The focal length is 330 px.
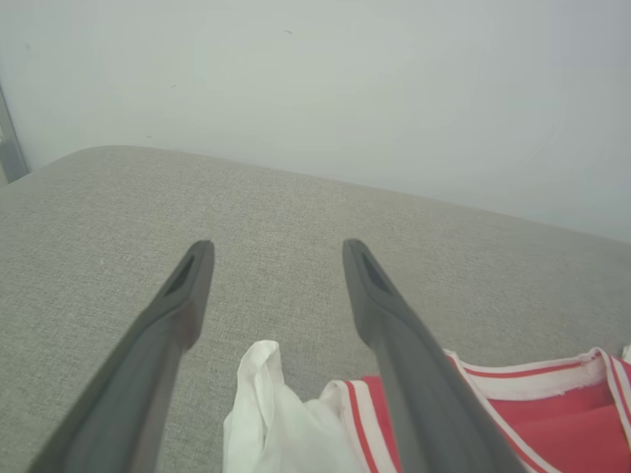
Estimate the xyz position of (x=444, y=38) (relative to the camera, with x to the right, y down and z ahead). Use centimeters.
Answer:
(20.4, -31.5, 51.6)

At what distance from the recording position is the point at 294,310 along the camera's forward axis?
254 mm

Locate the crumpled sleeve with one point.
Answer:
(265,411)

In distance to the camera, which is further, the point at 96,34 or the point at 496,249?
the point at 96,34

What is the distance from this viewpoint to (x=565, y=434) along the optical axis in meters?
0.191

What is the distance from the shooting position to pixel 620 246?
443mm

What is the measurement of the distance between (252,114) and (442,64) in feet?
1.119

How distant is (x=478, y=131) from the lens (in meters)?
0.593

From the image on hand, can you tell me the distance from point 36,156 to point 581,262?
1057 millimetres

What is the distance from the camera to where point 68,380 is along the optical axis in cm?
18.5

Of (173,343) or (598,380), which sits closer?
(173,343)

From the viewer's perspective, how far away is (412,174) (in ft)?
2.137

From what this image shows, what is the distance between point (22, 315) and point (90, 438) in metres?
0.235

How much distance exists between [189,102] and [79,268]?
0.463m

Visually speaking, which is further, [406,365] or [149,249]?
[149,249]

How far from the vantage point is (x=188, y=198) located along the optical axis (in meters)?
0.358

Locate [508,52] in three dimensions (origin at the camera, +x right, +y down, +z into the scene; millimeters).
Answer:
(306, -293, 520)

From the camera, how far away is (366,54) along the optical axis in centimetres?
53.8
